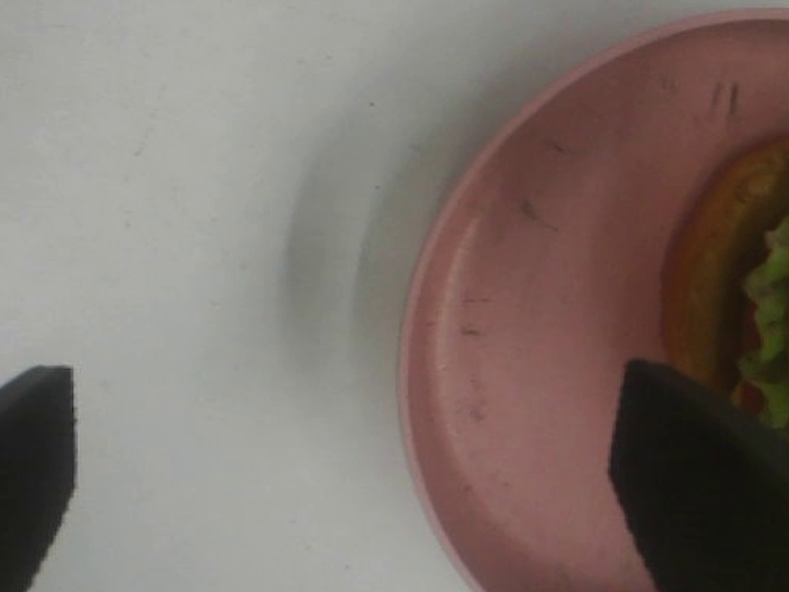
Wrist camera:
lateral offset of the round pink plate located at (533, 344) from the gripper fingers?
The lateral move that lines the hand up with the round pink plate located at (533, 344) is 5.9 centimeters to the right.
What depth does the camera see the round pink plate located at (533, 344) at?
Relative to the camera, the round pink plate located at (533, 344) sits at a depth of 23.5 centimeters.
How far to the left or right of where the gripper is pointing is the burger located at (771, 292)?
To be in line with the burger located at (771, 292), the fingertips should slide 11.7 centimeters to the right.
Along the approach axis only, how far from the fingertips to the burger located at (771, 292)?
The approach depth from the fingertips to the burger located at (771, 292) is about 8.8 centimeters.
